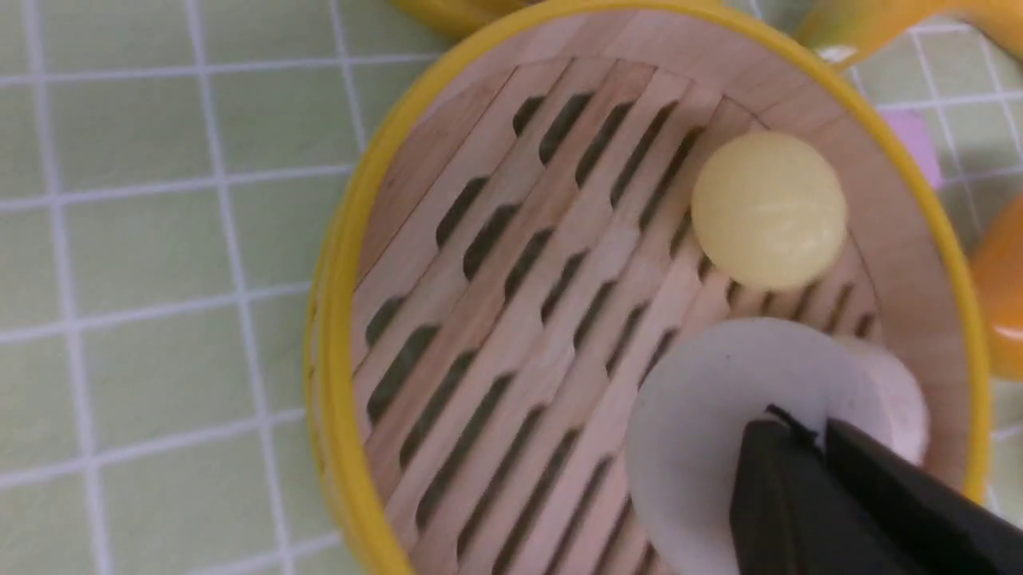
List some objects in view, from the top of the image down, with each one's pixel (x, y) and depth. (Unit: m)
- pale yellow round slice: [769, 210]; 0.234 m
- yellow round basket: [502, 271]; 0.241 m

